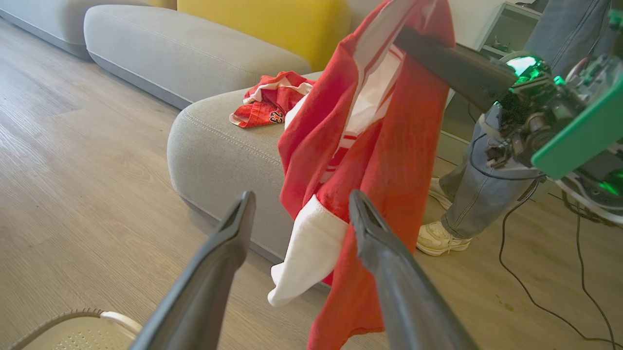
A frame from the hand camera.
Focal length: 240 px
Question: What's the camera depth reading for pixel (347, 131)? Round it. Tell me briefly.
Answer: Somewhere near 0.18 m.

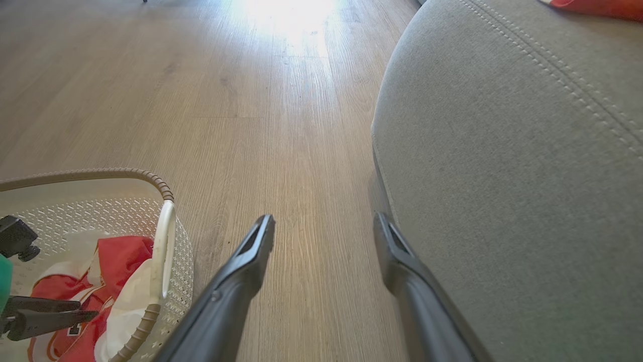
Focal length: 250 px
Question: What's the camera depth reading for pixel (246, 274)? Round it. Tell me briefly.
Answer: Somewhere near 0.08 m.

